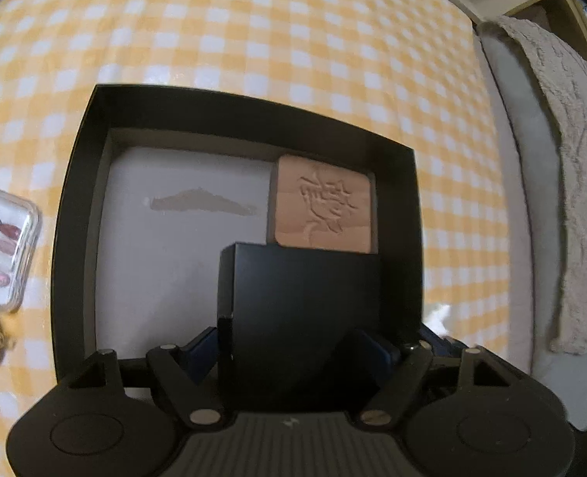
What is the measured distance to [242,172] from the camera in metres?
0.192

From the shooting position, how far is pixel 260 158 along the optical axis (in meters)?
0.194

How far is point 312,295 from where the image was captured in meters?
0.159

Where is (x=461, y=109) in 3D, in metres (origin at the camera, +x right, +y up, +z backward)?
(0.226, 0.180, -0.319)

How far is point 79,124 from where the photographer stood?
0.147 metres

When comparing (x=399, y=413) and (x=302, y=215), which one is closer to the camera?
(x=399, y=413)

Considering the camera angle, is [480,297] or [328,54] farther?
[480,297]

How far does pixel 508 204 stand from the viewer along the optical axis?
356mm

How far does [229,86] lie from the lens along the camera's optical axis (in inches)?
7.63

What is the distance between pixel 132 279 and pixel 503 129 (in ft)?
1.825

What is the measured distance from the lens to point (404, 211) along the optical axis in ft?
0.585

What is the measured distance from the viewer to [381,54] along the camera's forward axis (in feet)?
0.855

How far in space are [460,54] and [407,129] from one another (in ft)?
0.848

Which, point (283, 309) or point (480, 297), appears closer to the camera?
point (283, 309)

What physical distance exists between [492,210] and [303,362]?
333 mm

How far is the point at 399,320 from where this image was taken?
167 millimetres

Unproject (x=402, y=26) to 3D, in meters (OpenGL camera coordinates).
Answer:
(0.140, 0.280, -0.285)

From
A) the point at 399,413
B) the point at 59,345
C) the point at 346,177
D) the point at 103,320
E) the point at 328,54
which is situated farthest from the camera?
the point at 328,54

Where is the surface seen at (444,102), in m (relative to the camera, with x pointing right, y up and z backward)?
(0.188, 0.176, -0.302)

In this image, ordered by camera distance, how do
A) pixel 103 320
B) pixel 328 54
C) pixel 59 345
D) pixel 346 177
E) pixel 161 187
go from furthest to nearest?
pixel 328 54
pixel 346 177
pixel 161 187
pixel 103 320
pixel 59 345

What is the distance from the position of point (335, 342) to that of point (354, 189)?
0.351ft

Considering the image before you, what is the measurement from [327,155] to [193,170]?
0.293 ft

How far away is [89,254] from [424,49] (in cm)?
42.2
